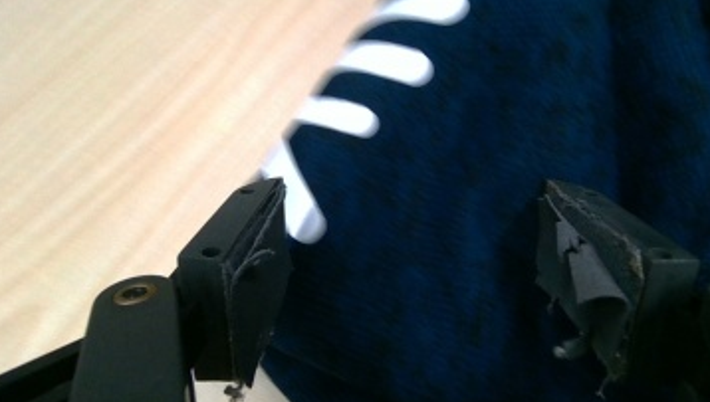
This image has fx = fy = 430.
[request] closer to camera: the spot at pixel (244, 171) or the garment at pixel (471, 149)?
[reply] the garment at pixel (471, 149)
[request] I'd like the distance from the camera to the spot at pixel (266, 258). (Unit: metres)
[reply] 0.084m
[request] How far away does the spot at pixel (425, 64) sit from the point where this was shot, in metres?
[reply] 0.114m
